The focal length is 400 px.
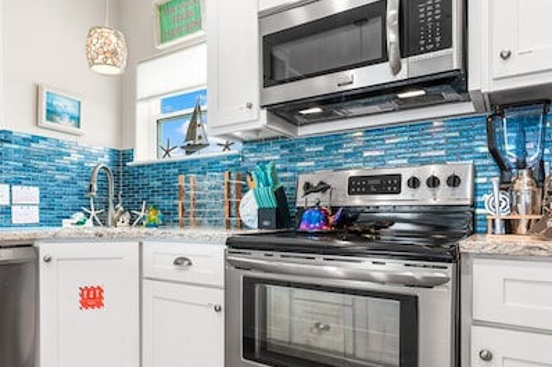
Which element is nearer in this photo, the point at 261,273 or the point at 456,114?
the point at 261,273

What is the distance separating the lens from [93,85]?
114 inches

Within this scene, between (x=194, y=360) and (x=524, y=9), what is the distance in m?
1.76

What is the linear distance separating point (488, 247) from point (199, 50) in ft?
7.40

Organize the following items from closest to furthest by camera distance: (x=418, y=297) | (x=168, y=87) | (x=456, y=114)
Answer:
(x=418, y=297) < (x=456, y=114) < (x=168, y=87)

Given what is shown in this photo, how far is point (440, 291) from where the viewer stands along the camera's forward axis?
116 centimetres

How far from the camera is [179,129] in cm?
293

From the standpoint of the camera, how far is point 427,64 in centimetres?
152

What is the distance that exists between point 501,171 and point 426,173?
0.27 metres

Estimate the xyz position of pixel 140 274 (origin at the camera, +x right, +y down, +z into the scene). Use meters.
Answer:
(-0.65, 0.44, 1.83)

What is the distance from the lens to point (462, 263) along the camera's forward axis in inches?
47.3

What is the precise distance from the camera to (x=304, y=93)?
1.78 m

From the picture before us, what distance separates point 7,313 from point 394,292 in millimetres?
1588

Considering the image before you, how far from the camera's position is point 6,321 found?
1606 millimetres

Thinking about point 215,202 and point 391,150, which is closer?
point 391,150

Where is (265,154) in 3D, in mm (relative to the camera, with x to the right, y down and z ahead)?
(-68, -155, 2288)

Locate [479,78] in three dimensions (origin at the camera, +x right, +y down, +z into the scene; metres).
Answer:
(0.69, -0.35, 1.49)

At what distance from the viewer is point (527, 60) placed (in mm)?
1416

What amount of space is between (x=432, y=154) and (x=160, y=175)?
5.70 feet

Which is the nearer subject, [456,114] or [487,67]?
[487,67]

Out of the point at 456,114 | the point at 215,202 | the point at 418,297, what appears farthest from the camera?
the point at 215,202

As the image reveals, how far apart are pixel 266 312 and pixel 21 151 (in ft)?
6.29

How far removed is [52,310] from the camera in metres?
1.72
